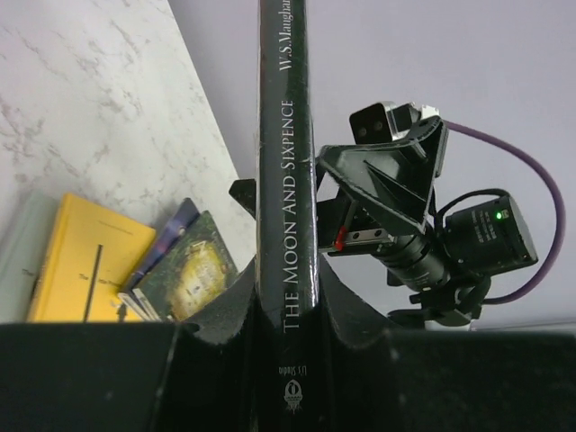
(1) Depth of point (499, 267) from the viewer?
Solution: The camera is separated from point (499, 267) by 11.4 in.
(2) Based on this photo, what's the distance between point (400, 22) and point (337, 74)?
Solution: The direct distance between point (400, 22) and point (337, 74) works out to 5.7 in.
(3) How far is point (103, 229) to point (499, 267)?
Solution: Straight-line distance, point (103, 229) to point (499, 267): 18.4 in.
